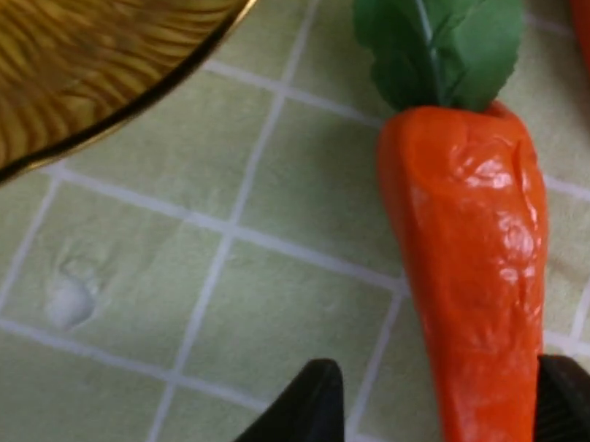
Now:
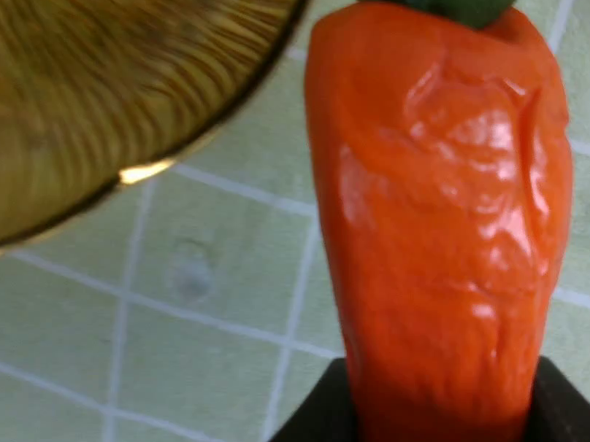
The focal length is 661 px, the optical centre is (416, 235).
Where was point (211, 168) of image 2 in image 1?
[117, 182]
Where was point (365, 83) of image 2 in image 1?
moved
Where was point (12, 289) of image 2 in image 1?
out of view
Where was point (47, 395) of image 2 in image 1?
out of view
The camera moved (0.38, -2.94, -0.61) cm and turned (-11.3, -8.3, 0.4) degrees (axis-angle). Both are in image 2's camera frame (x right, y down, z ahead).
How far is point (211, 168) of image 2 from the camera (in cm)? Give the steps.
In image 1: (117, 182)
Lens distortion: small
Corrected for the turn = (117, 182) rotated by (11.3, 8.3, -0.4) degrees = (217, 55)
Disparity in y = 55 - 168 = -113 px
Pixels from centre = 55 - 235 = -180 px
Depth = (focal length * move down - pixels from centre * move ahead) / disparity = (661 * (-2.94) - (-180) * (-0.61)) / (-113) = (-1943.34 - 109.8) / (-113) = -2053.14 / (-113) = 18.2 cm
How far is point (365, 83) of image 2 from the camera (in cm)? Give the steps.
In image 1: it moved, so can't triangulate
Estimated depth ~ 7.7 cm
